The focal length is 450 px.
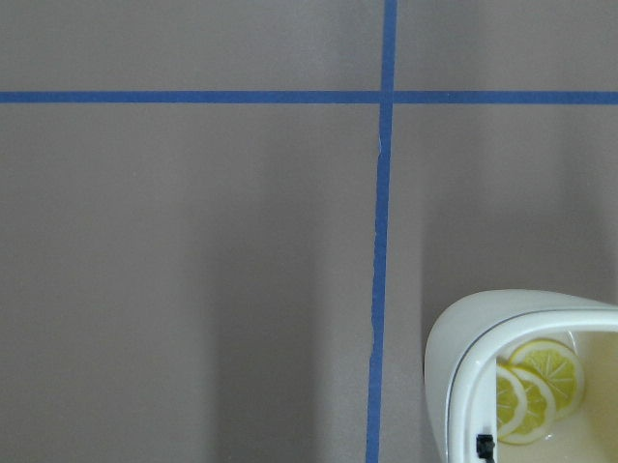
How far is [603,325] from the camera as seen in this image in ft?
0.684

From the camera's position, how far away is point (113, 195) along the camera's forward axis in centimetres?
38.5

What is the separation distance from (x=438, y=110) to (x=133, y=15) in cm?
27.0

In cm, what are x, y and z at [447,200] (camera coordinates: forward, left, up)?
(35.3, -10.9, 2.4)

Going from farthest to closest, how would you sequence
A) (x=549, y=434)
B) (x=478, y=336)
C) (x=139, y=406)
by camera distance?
(x=139, y=406)
(x=549, y=434)
(x=478, y=336)

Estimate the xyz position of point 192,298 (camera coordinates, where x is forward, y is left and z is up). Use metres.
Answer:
(0.376, 0.098, -0.056)

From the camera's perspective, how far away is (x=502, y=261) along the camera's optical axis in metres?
0.348

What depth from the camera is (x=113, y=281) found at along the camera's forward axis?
384 millimetres

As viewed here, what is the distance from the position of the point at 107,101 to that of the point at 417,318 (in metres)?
0.318

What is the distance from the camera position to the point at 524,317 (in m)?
0.220

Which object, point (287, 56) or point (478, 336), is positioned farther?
point (287, 56)

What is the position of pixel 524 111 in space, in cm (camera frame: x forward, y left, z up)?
(34.6, -16.7, 9.3)

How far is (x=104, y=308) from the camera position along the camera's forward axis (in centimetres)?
38.5

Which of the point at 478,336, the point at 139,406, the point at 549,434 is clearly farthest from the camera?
the point at 139,406

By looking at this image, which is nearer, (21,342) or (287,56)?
(287,56)

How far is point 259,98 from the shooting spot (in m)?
0.370

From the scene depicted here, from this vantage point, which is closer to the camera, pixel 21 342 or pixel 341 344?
pixel 341 344

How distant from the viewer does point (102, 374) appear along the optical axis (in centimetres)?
38.5

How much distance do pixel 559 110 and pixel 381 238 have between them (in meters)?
0.168

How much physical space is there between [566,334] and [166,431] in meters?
0.329

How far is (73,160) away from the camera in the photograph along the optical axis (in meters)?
0.389

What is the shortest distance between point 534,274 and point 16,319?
17.22 inches

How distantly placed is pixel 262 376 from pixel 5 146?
0.304 metres
